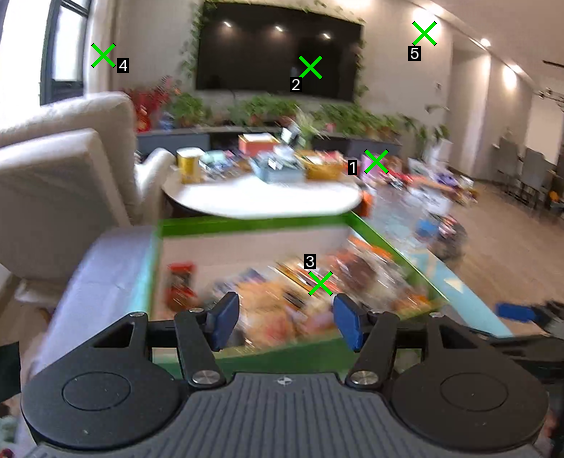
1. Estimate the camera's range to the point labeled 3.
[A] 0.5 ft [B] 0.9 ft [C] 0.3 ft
B
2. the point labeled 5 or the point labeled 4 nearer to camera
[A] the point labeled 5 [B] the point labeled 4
B
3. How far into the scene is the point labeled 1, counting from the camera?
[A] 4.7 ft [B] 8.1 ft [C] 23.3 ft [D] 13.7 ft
B
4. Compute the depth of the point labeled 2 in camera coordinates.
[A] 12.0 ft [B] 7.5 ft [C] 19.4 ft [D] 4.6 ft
B
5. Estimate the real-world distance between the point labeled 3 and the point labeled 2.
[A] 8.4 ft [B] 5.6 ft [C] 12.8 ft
A
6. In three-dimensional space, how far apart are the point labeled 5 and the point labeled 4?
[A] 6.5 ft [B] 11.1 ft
B
